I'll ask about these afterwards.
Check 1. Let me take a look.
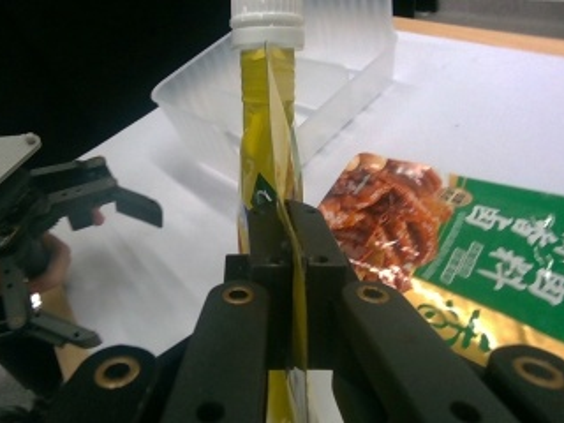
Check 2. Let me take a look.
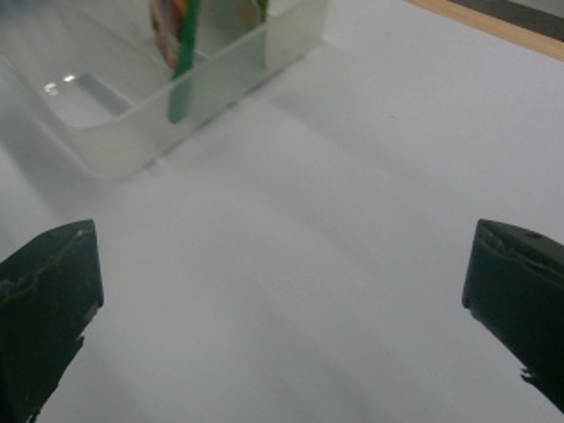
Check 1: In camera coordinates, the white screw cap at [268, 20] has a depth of 12.6cm.
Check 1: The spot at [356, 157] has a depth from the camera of 35.9cm.
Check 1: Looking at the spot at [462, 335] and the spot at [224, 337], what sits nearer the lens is the spot at [224, 337].
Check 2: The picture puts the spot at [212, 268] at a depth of 20.0cm.
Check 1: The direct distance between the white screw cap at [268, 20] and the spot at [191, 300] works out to 23.9cm.
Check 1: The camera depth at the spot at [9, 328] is 20.9cm.
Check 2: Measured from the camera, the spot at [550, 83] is 28.0cm away.
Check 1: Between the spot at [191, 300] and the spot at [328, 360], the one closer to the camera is the spot at [328, 360].
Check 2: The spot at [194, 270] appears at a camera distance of 20.0cm.
